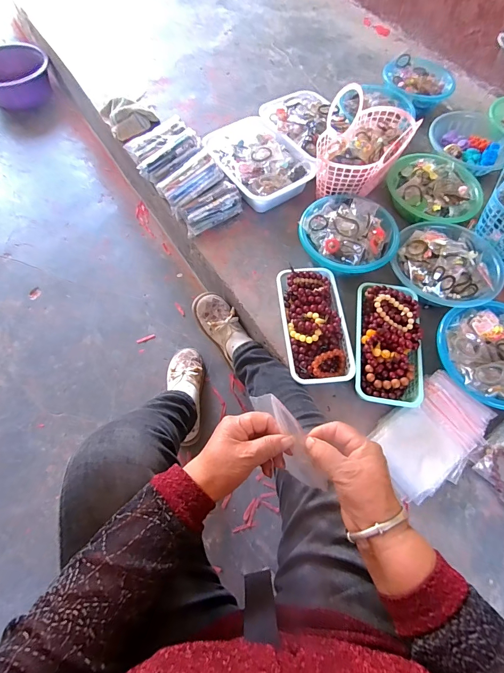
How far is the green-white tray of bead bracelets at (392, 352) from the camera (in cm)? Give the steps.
Edge pixels: (389, 285), (389, 405)
True span ≈ 24.6 cm
Span in pixels = 405 − 285 = 120 px
Focal length ≈ 340 px
Distance = focal length × true span / span in pixels = 340 × 24.6 / 120 = 69.7 cm
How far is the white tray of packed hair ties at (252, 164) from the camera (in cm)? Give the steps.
Edge pixels: (235, 121), (292, 198)
True span ≈ 26.2 cm
Span in pixels = √((292 − 235)² + (198 − 121)²) = 96 px
Distance = focal length × true span / span in pixels = 340 × 26.2 / 96 = 92.8 cm
